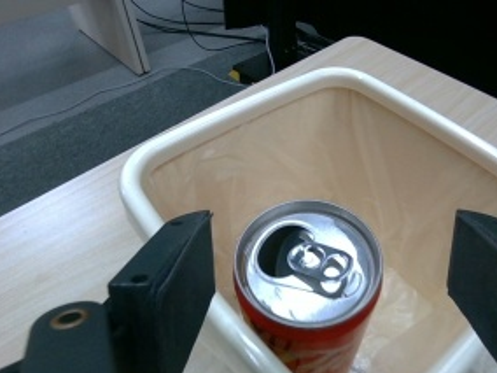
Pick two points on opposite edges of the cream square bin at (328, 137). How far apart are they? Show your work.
Physical size ≈ 15.9 cm
Opposite edges: (166, 131), (480, 349)
Size in the image = √((480 − 166)² + (349 − 131)²) = 382 px
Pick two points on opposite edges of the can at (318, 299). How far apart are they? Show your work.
Physical size ≈ 5.1 cm
Opposite edges: (234, 265), (368, 319)
Size in the image = √((368 − 234)² + (319 − 265)²) = 144 px
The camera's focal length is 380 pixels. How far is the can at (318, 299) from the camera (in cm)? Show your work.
Depth = focal length × physical size / size in the image = 380 × 5.1 / 144 = 13.5 cm
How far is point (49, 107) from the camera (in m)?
1.435
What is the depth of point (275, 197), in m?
0.263
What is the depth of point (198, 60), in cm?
168.7
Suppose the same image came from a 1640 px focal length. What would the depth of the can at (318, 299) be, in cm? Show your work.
Depth = focal length × physical size / size in the image = 1640 × 5.1 / 144 = 58.1 cm
